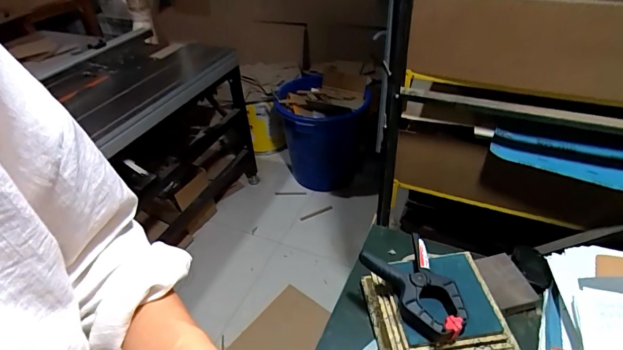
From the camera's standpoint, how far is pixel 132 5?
1745mm

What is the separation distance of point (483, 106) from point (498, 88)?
47mm

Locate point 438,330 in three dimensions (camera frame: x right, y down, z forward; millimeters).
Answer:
(168, 204, 495)

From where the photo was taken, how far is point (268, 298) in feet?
4.943

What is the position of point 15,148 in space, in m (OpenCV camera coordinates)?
(-0.175, -0.016, 0.222)

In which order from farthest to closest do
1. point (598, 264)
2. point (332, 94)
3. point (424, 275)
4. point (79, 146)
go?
1. point (332, 94)
2. point (598, 264)
3. point (424, 275)
4. point (79, 146)

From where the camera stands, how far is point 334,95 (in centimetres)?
189.0

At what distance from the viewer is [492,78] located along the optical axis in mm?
765

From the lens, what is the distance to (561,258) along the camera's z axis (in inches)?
25.38

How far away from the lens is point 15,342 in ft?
0.709

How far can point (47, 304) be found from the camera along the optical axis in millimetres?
245

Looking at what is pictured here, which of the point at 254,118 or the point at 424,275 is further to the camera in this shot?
the point at 254,118

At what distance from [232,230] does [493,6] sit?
1.510 m

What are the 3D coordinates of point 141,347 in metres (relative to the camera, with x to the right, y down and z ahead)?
(-0.125, 0.127, 0.277)

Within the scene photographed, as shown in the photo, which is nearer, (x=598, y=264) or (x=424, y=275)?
(x=424, y=275)

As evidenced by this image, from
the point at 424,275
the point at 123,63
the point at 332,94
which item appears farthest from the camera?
the point at 332,94

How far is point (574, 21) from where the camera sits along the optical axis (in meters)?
0.616

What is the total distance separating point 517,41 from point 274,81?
1.422 meters

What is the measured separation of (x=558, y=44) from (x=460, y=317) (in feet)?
1.665

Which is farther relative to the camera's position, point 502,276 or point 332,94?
point 332,94

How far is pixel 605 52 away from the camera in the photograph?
0.662 metres

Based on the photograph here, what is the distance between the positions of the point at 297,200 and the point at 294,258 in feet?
1.203

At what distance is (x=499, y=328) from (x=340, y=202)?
1388mm
